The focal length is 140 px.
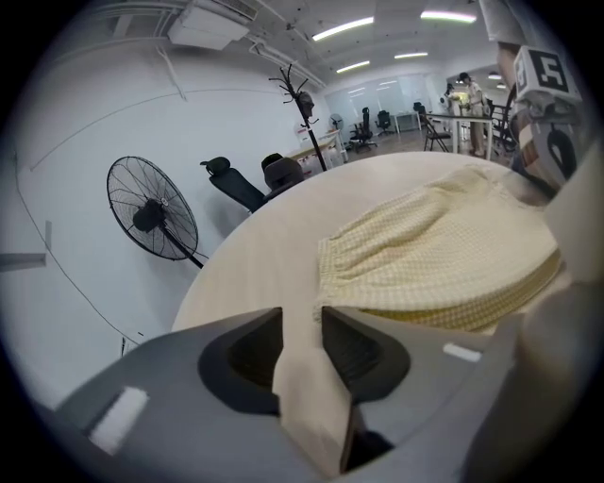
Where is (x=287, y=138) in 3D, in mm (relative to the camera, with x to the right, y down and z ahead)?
(-393, -2118, 2621)

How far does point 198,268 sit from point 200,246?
0.21m

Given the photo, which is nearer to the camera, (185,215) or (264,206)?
(264,206)

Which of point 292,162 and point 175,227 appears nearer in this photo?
point 175,227

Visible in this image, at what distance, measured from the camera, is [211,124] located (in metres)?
1.24

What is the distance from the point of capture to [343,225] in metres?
0.28

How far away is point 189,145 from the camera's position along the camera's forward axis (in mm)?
1055

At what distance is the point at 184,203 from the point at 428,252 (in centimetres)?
146.0

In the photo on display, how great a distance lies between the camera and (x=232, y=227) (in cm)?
153.4

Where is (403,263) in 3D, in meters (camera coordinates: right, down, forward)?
(0.111, 0.029, 0.143)

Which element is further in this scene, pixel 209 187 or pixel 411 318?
pixel 209 187

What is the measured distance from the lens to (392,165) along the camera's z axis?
1.344 feet

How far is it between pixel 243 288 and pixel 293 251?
12.6 centimetres

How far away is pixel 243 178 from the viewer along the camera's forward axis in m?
1.28

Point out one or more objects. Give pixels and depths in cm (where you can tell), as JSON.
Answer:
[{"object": "coat stand", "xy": [303, 104]}, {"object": "standing fan", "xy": [150, 212]}, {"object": "waistband", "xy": [327, 268], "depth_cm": 19.1}]

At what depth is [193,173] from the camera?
113.7cm

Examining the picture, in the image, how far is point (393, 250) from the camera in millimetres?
174

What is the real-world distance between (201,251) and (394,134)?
253.38 inches
